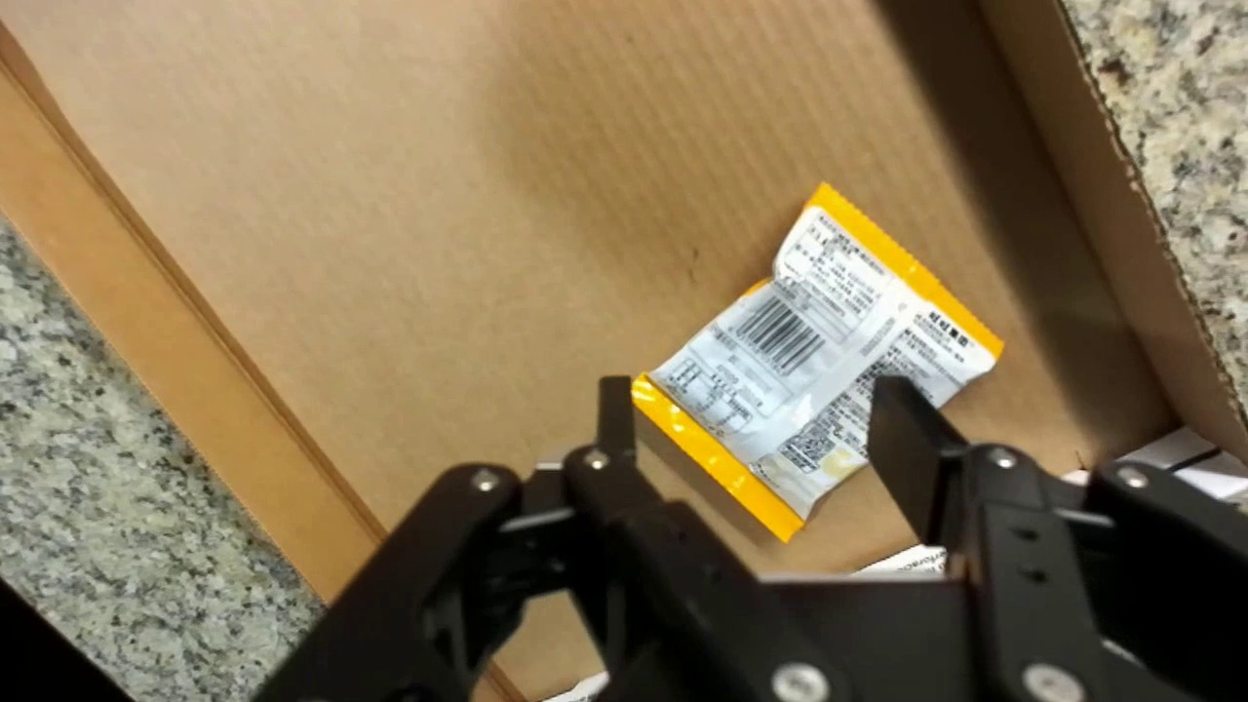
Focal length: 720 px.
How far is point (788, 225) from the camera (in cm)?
26.2
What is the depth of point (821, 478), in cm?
27.1
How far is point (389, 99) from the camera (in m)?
0.266
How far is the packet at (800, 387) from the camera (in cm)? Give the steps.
True span ≈ 10.9 cm
Edges: (715, 478), (918, 263)
Span in the image = sqrt((918 - 715)^2 + (478 - 263)^2) = 296 px
Distance = focal length * true span / span in the image = 720 * 10.9 / 296 = 26.5 cm
